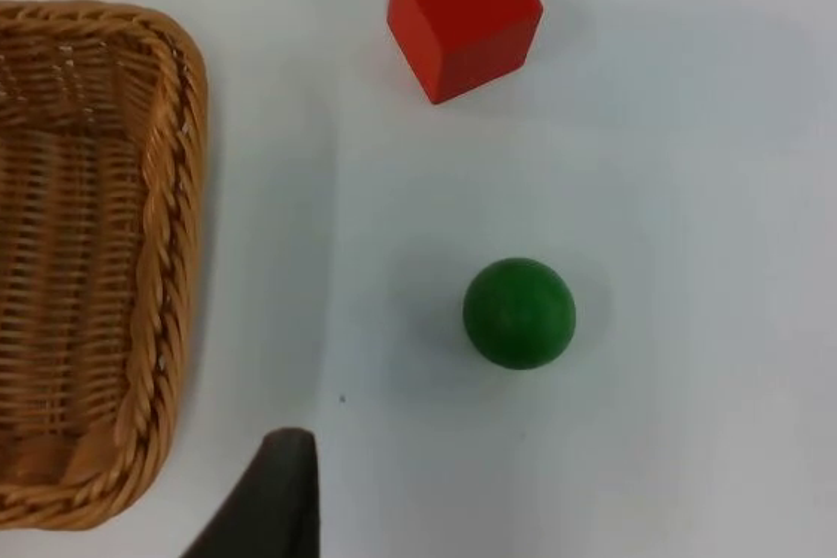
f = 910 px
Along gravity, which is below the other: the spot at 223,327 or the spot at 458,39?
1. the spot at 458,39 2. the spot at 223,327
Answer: 2
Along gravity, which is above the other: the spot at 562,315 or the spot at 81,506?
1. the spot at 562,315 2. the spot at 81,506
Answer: 2
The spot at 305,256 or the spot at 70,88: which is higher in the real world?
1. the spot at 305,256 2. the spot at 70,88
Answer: 2
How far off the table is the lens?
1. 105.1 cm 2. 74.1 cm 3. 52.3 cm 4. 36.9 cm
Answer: 4
